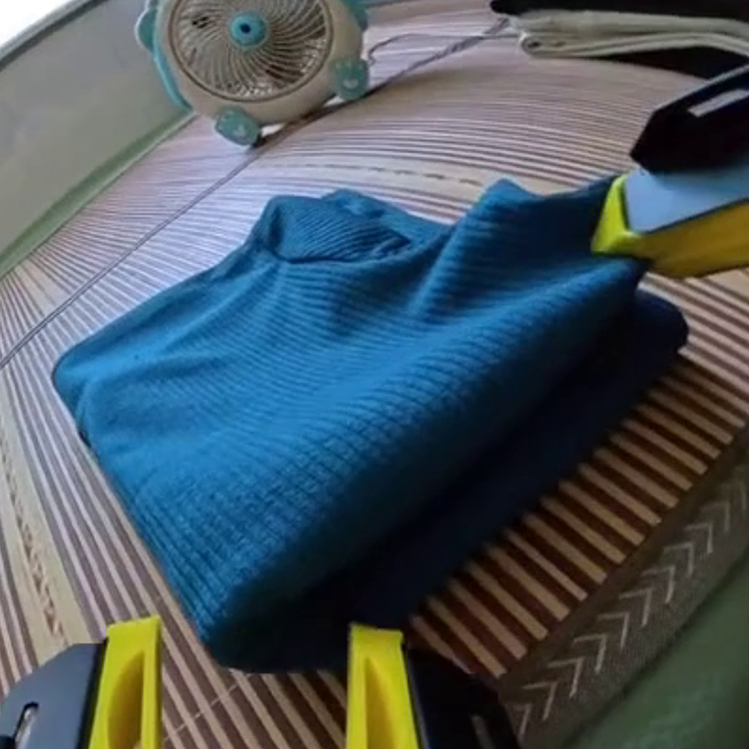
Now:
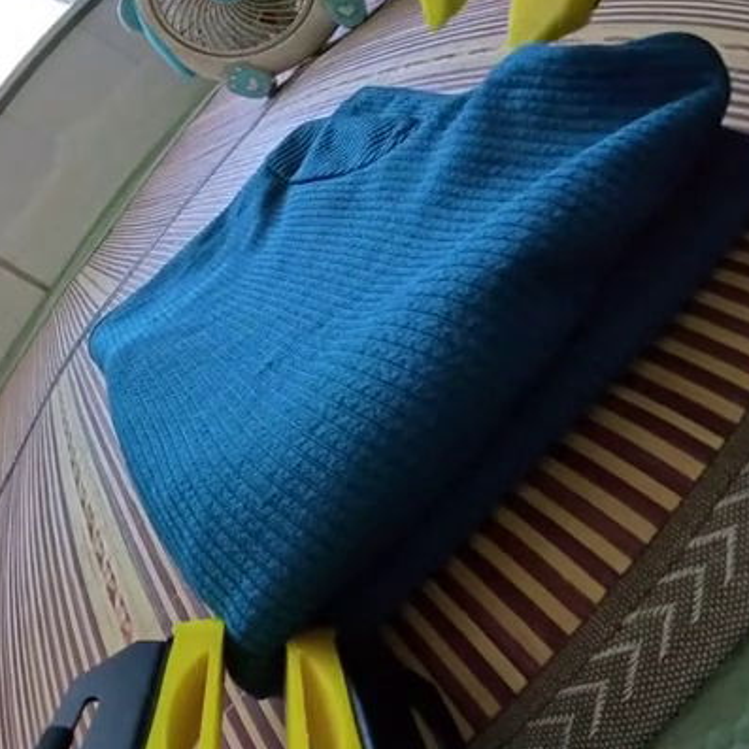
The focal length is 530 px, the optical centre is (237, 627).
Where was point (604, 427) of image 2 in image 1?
[502, 558]
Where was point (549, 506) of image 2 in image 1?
[452, 610]
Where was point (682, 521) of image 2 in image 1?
[546, 637]
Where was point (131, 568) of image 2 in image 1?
[72, 592]
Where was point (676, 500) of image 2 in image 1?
[544, 621]
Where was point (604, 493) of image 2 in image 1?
[494, 607]
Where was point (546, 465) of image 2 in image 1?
[453, 578]
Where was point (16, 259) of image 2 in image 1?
out of view
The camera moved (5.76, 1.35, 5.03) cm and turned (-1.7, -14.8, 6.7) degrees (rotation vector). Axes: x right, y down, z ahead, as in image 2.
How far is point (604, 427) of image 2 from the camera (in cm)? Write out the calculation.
In image 1: (502, 558)
Lens distortion: too large to triangulate
Estimated depth ≈ 17.2 cm
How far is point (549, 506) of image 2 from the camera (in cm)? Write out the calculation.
In image 1: (452, 610)
Lens distortion: too large to triangulate
Estimated depth ≈ 18.7 cm
